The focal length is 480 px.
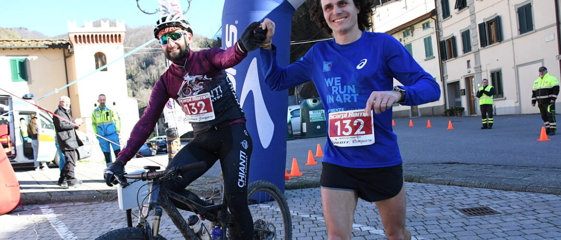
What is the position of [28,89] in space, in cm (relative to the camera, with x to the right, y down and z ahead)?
(-2173, -265, 4097)

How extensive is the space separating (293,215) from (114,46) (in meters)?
41.8

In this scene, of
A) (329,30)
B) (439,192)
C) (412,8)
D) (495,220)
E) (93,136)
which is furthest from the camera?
(412,8)

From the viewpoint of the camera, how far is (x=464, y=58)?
31.7 metres

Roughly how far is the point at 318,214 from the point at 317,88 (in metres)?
3.02

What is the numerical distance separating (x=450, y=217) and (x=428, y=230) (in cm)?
57

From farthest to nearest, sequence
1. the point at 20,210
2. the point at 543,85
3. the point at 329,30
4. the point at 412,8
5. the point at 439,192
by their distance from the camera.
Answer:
the point at 412,8
the point at 543,85
the point at 20,210
the point at 439,192
the point at 329,30

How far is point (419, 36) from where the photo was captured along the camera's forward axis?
3809 centimetres

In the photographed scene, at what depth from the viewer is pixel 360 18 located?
3.16 metres

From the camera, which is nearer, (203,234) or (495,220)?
(203,234)

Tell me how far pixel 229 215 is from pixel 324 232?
1672 mm

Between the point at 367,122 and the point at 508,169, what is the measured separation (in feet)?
19.2

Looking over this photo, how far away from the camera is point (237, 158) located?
3.51 m

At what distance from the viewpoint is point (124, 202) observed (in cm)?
410

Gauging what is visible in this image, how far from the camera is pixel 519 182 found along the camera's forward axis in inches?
250

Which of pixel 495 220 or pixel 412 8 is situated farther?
pixel 412 8

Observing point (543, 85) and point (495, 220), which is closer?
point (495, 220)

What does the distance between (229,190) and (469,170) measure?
220 inches

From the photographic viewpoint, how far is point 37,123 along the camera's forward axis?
51.1ft

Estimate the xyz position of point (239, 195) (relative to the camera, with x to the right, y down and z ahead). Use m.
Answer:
(-0.31, 0.56, 3.50)

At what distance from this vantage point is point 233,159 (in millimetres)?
3502

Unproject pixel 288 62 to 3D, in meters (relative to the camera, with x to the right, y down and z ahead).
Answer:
(0.12, -0.81, 6.62)

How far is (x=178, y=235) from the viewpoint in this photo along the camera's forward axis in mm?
5227
